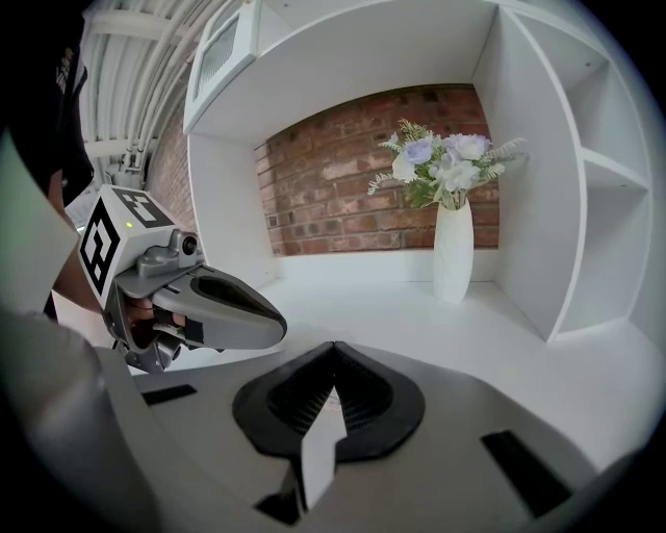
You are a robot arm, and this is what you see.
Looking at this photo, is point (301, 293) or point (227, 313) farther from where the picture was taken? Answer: point (301, 293)
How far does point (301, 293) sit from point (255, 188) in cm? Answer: 40.7
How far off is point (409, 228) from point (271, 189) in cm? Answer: 53.8
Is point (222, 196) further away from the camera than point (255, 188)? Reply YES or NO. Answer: NO
